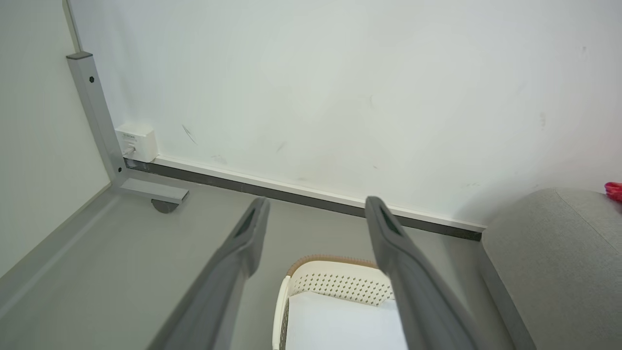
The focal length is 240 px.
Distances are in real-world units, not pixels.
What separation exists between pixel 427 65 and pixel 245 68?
1.363ft

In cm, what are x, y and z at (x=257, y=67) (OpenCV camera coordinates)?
(-12.6, -27.7, 55.2)

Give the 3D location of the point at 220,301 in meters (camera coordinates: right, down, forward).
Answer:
(-0.025, 0.031, 0.064)

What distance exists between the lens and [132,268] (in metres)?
0.520

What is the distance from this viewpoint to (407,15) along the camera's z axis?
468 mm

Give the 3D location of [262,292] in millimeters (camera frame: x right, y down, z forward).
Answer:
(-112, 246, 539)

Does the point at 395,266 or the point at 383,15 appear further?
the point at 383,15

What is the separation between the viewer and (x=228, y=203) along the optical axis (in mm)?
728

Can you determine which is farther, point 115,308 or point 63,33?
point 115,308

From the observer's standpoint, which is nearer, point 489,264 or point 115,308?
point 115,308

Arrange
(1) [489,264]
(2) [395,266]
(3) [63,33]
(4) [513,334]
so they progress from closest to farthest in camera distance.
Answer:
(2) [395,266] < (3) [63,33] < (4) [513,334] < (1) [489,264]

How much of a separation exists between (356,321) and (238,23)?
670 millimetres

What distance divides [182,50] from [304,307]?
629mm

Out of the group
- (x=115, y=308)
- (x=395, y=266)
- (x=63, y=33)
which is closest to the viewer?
(x=395, y=266)

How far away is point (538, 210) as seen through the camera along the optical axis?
52.7 centimetres

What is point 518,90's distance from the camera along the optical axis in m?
0.530

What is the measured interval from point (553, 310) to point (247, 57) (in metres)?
0.829

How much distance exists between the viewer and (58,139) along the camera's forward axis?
1.399 ft

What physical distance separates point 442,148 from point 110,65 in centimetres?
88.4

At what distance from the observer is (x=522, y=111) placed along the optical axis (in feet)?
1.829

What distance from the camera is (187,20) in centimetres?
50.4

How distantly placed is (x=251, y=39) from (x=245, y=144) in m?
0.267

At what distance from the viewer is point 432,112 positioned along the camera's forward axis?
0.579 meters
